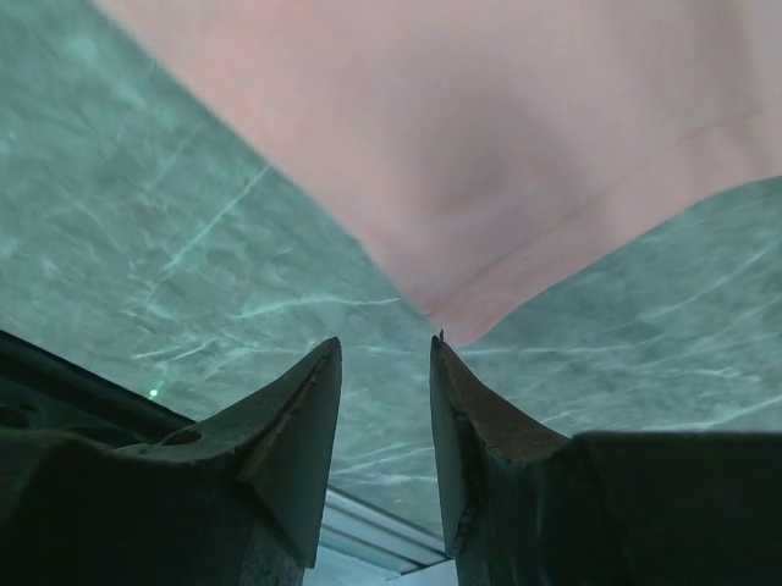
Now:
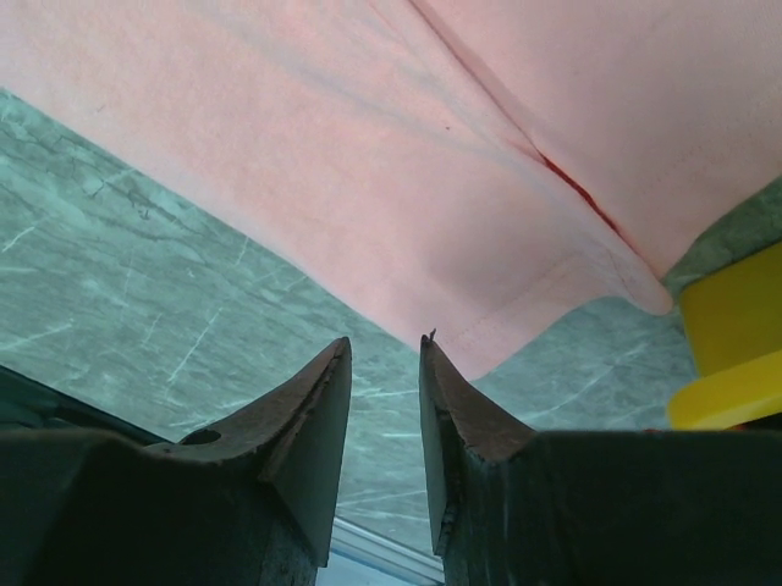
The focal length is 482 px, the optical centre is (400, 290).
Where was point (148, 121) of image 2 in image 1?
out of view
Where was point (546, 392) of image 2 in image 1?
[697, 274]
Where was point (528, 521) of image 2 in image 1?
on the gripper
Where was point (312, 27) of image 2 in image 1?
out of view
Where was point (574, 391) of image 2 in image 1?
[729, 271]
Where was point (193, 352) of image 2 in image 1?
[232, 209]
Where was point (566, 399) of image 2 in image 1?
[712, 284]
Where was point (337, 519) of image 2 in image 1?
[332, 493]
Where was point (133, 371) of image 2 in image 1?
[103, 252]
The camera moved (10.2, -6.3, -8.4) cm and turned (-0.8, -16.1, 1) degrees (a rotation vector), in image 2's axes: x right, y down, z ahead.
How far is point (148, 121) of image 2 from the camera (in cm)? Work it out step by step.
Same point in image 1: out of view, so can't triangulate
Estimated depth ≈ 16.4 cm
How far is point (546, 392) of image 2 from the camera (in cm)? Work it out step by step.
Same point in image 1: (697, 274)
Lens distortion: small
With the camera's turn undone = (697, 274) rotated by (0.8, 16.1, -1) degrees = (930, 254)
Disparity in x = 930 - 546 = 384 px
Pixels from centre = 930 - 400 = 530 px
Depth = (focal length * move right - pixels from centre * move ahead) / disparity = (482 * 10.2 - 530 * (-8.4)) / 384 = (4916.4 - (-4452)) / 384 = 9368.4 / 384 = 24.4 cm
